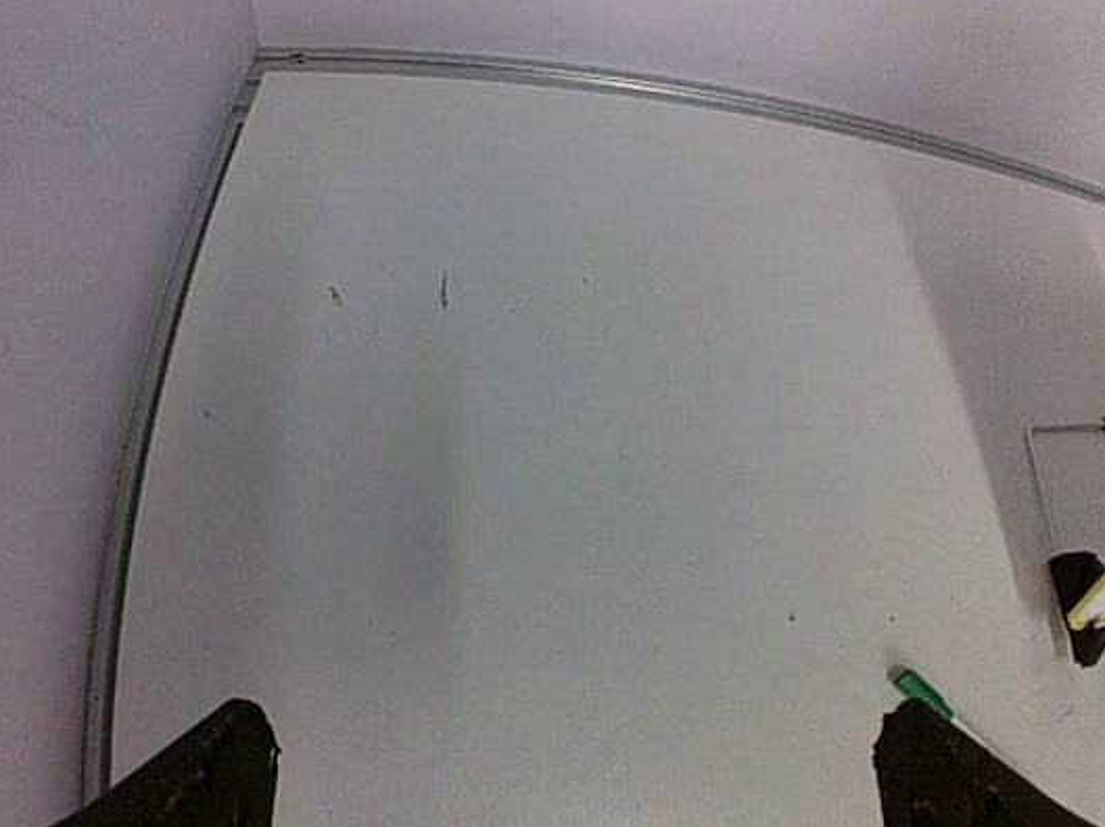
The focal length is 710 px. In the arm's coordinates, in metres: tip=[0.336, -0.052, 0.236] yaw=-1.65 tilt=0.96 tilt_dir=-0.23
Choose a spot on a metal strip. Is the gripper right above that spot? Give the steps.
Metal strip: pixel (101, 700)
Where the gripper would land: (481, 737)
Offset right in the image ≈ -0.194 m
Offset up in the image ≈ -0.006 m, ignoring height (the point only appears above the landing spot because of the viewpoint)
Image right, in the arm's axes = (cos(yaw), sin(yaw)) = (cos(-1.65), sin(-1.65)) = (-0.079, -0.997)
Image up, in the arm's axes = (-sin(yaw), cos(yaw)) = (0.997, -0.079)
Move = offset right × image right + offset up × image up = -0.194 × (-0.079, -0.997) + (-0.006) × (0.997, -0.079) = (0.009, 0.194) m
Goal = tip + move = (0.336, -0.052) + (0.009, 0.194) = (0.345, 0.142) m
Distance to move = √(0.009² + 0.194²) = 0.194 m
Lined up (within 0.02 m)? 0.194 ≥ 0.02, so no
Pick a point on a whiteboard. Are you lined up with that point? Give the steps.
Whiteboard: pixel (592, 418)
Where the gripper would land: (481, 737)
Offset right in the image ≈ 0.052 m
Offset up in the image ≈ 0.168 m
Image right, in the arm's axes = (cos(yaw), sin(yaw)) = (cos(-1.65), sin(-1.65)) = (-0.079, -0.997)
Image up, in the arm's axes = (-sin(yaw), cos(yaw)) = (0.997, -0.079)
Move = offset right × image right + offset up × image up = 0.052 × (-0.079, -0.997) + 0.168 × (0.997, -0.079) = (0.163, -0.065) m
Goal = tip + move = (0.336, -0.052) + (0.163, -0.065) = (0.499, -0.117) m
Distance to move = √(0.163² + (-0.065)²) = 0.175 m
Lined up (within 0.02 m)? 0.175 ≥ 0.02, so no
